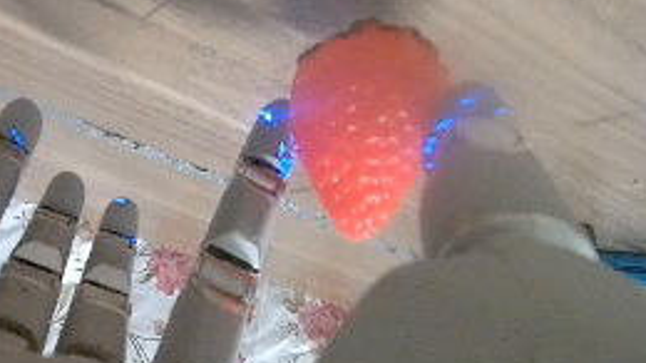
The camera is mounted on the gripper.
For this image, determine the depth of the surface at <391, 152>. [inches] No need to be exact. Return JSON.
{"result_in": 5}
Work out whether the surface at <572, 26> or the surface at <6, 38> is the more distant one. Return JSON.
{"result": "surface at <6, 38>"}
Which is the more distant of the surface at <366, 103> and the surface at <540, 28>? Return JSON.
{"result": "surface at <540, 28>"}
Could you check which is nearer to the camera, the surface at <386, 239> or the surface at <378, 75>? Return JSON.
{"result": "surface at <378, 75>"}
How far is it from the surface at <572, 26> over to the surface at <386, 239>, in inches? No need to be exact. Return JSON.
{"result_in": 9}
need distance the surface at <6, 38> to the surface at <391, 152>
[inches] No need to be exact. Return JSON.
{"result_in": 7}
